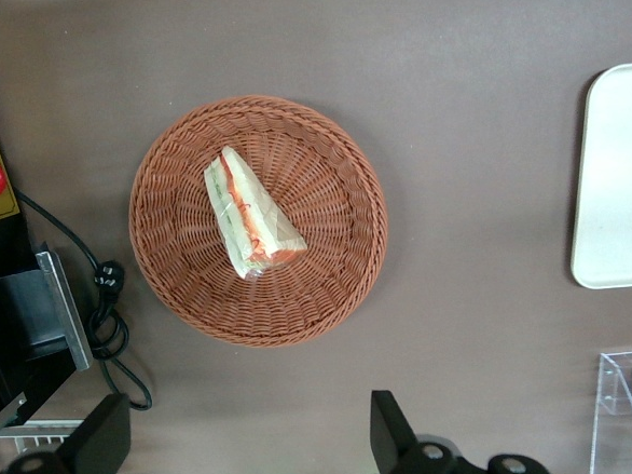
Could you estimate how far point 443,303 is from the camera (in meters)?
0.547

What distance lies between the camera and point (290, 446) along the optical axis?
608 millimetres

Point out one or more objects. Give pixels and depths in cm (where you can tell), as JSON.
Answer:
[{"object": "sandwich", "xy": [252, 215], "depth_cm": 42.7}, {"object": "black cable", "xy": [104, 317]}, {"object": "basket", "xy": [178, 285], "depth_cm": 50.2}]

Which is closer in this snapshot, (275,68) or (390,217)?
(275,68)

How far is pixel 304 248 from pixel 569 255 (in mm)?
334

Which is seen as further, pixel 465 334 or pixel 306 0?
pixel 465 334

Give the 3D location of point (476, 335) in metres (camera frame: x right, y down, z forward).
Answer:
(0.213, 0.131, 0.558)

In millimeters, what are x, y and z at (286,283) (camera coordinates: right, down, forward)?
(-38, 59, 531)

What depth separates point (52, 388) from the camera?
0.492m

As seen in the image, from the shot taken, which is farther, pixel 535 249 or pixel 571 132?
pixel 535 249

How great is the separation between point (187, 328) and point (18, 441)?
319 millimetres

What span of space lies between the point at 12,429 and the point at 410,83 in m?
0.703

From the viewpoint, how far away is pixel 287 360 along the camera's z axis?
1.876ft

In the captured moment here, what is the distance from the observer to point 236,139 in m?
0.488

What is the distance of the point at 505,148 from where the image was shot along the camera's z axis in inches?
19.57

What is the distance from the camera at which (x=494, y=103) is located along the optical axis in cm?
48.4

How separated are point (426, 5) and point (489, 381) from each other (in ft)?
1.579

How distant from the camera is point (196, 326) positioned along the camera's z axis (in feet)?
1.639
